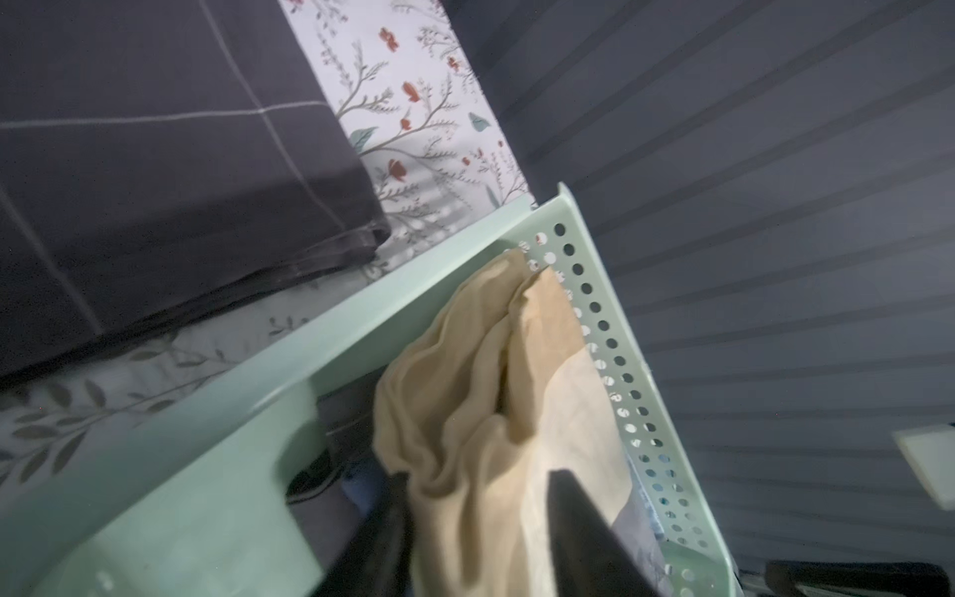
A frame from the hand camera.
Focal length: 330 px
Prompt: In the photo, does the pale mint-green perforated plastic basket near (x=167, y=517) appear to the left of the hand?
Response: yes

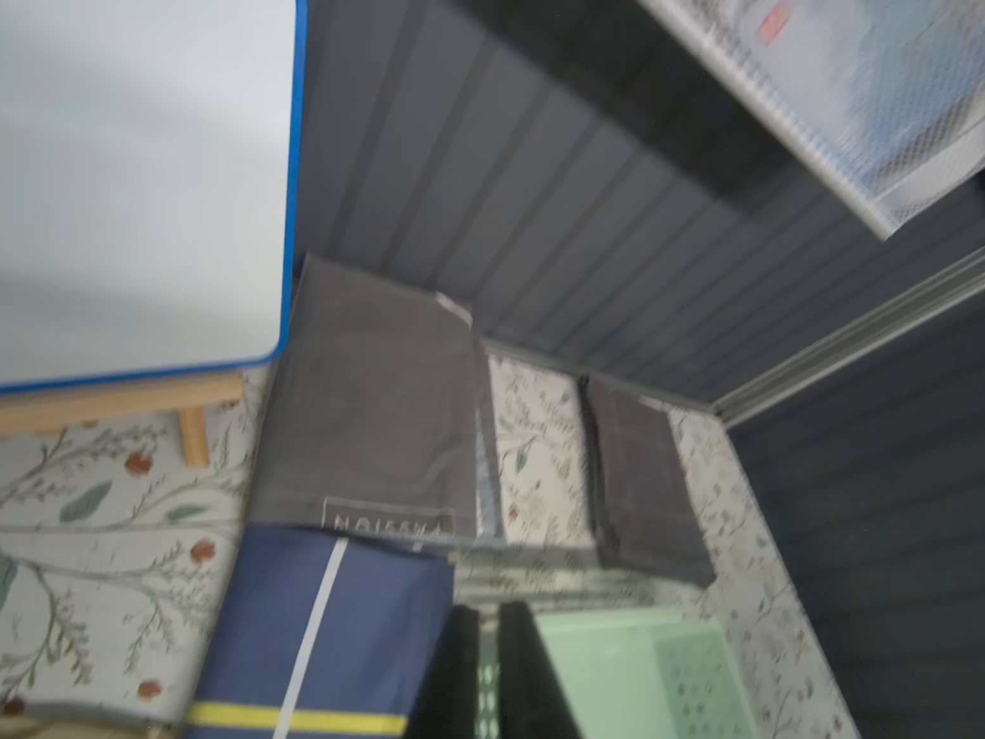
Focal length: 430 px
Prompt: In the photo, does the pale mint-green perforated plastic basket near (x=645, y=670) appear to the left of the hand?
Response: no

